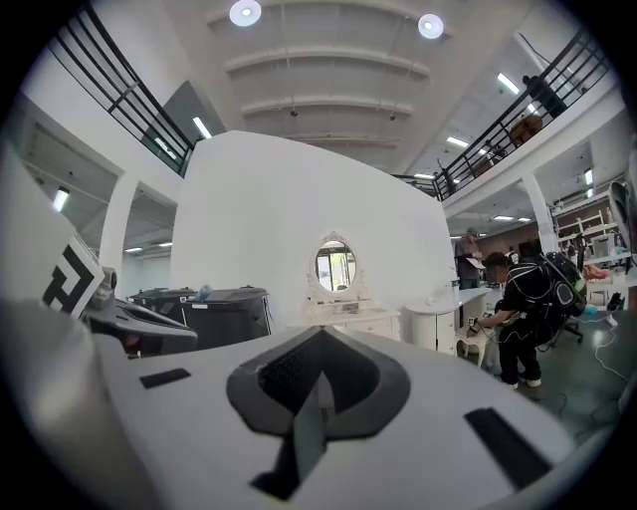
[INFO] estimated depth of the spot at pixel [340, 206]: 174 cm.
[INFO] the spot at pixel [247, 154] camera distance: 178 cm.
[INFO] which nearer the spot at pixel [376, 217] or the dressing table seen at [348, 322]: The dressing table seen at [348, 322].
